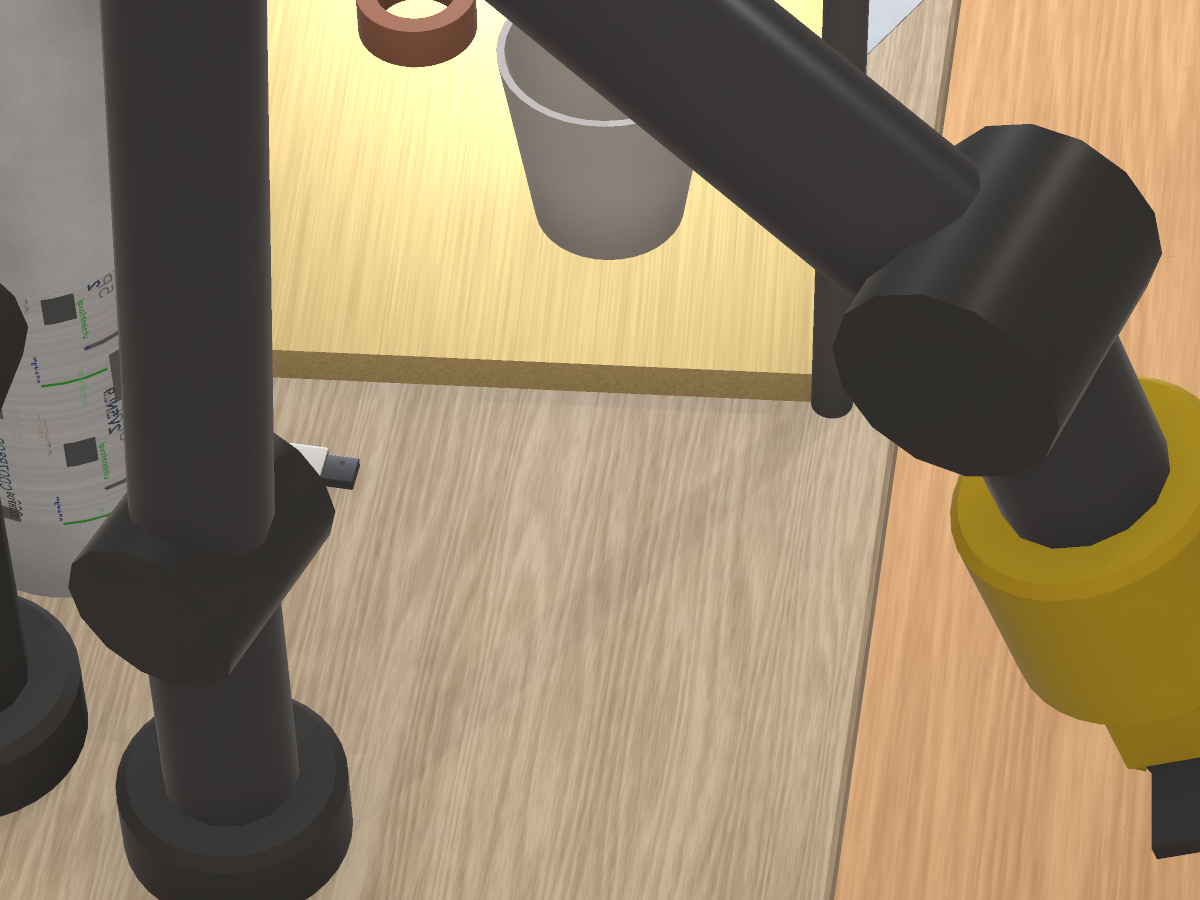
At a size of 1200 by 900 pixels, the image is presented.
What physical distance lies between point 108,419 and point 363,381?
15.3 cm

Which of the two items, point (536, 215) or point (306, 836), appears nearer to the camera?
point (306, 836)

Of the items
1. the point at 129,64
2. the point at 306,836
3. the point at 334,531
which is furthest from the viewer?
the point at 334,531

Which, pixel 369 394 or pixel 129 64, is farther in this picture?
pixel 369 394

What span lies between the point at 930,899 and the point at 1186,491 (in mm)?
1343

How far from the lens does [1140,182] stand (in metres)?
2.81

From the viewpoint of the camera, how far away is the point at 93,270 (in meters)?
1.47

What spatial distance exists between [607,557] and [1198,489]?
49.8 cm

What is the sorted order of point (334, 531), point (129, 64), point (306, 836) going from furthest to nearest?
point (334, 531)
point (306, 836)
point (129, 64)

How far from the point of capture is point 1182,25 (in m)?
2.91

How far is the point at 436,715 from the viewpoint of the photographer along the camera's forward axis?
1.55m

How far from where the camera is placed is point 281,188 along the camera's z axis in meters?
1.70

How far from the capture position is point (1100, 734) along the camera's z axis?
251.6cm

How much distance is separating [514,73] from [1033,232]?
0.60 metres

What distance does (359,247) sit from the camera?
1.68 meters

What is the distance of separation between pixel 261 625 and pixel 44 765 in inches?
6.08

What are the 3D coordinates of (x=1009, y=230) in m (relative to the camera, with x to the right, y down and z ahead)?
(0.099, -0.053, 1.064)

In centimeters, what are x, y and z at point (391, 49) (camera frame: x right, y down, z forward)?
(-8.2, -15.7, 173.9)

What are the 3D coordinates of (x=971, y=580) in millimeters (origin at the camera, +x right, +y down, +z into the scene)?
(218, 76, 2594)

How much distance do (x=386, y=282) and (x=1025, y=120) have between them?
124.3 centimetres

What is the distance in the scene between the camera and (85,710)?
1536 millimetres

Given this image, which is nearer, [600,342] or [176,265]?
[176,265]

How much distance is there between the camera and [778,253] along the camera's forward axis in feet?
5.49
